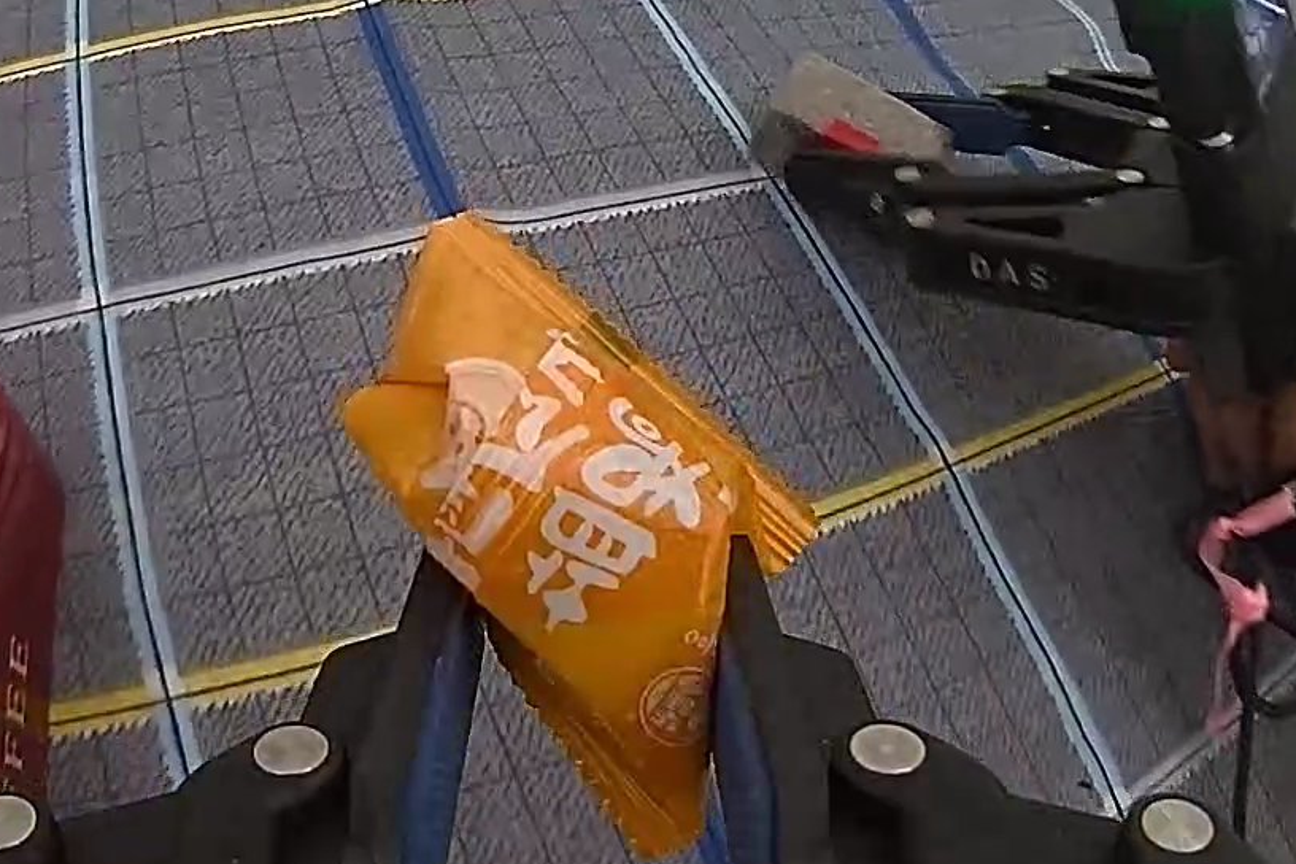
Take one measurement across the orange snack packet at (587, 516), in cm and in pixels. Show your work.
True span ≈ 3.2 cm
Endpoints: (474, 595), (718, 426)
Span in the image = √((718 − 474)² + (595 − 426)²) = 297 px
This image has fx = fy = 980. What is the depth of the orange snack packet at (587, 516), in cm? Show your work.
Distance from the camera = focal length × true span ÷ span in the image = 980 × 3.2 ÷ 297 = 10.6 cm
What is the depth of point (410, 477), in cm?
10.1
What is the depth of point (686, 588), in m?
0.10
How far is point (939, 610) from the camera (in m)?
0.23
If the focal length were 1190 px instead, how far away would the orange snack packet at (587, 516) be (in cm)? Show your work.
Distance from the camera = focal length × true span ÷ span in the image = 1190 × 3.2 ÷ 297 = 12.8 cm
